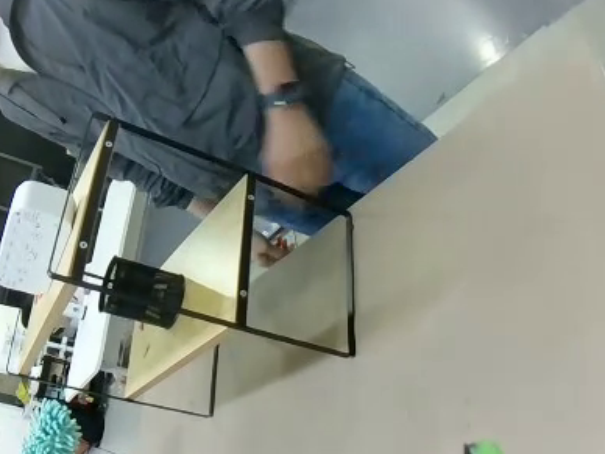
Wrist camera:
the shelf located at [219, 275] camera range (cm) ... 65.7
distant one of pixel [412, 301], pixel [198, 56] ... pixel [198, 56]
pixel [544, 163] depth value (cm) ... 50.3
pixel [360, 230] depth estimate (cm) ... 72.8
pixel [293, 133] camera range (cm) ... 77.0
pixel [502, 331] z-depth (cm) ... 48.2
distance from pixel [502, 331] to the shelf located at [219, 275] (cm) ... 33.3
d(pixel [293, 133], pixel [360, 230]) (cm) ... 16.5
